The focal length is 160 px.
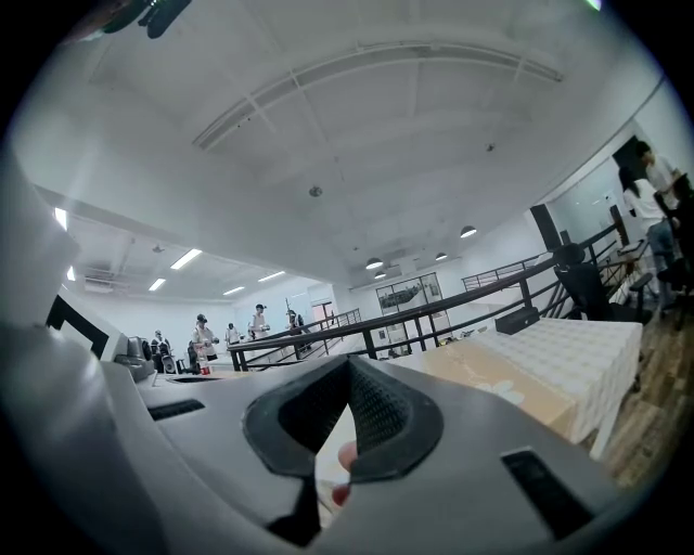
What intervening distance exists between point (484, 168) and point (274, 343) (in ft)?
18.527

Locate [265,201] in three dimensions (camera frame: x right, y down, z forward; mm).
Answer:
(-1570, -1399, 2729)

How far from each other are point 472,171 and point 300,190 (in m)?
4.231

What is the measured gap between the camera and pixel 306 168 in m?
2.612

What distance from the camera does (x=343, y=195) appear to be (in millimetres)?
3502

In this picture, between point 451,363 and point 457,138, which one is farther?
point 457,138

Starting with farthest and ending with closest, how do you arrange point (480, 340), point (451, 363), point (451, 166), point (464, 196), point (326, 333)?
point (464, 196) > point (451, 166) > point (326, 333) > point (480, 340) > point (451, 363)

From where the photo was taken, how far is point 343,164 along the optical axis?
2.707 metres

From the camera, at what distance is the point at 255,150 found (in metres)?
1.977

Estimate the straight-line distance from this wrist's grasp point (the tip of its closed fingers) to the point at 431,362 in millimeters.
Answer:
894

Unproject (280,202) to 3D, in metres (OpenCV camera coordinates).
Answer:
(-1.466, -1.573, 3.191)

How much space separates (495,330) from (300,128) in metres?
3.199

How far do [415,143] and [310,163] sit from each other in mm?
1995

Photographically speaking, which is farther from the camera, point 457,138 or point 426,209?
point 426,209

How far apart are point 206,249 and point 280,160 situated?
1855 mm

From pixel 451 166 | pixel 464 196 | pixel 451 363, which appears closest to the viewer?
pixel 451 363

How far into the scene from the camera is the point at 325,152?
2.395 metres

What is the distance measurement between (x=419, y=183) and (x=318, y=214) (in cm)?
260.2

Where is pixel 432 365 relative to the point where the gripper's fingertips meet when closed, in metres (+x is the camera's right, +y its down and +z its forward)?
(0.430, 0.406, 0.611)

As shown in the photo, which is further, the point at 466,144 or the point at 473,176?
the point at 473,176

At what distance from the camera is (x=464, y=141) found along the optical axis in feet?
7.759

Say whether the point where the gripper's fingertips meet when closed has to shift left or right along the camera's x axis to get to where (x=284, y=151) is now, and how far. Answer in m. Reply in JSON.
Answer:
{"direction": "left", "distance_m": 1.026}

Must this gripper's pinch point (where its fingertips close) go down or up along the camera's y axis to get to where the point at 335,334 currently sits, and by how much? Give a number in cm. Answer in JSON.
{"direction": "down", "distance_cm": 43.2}

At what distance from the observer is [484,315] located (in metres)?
1.084

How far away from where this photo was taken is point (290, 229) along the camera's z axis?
3.457 m

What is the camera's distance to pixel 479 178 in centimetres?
338.9

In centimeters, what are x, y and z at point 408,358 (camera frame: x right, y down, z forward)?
(37.1, 51.7, 92.6)
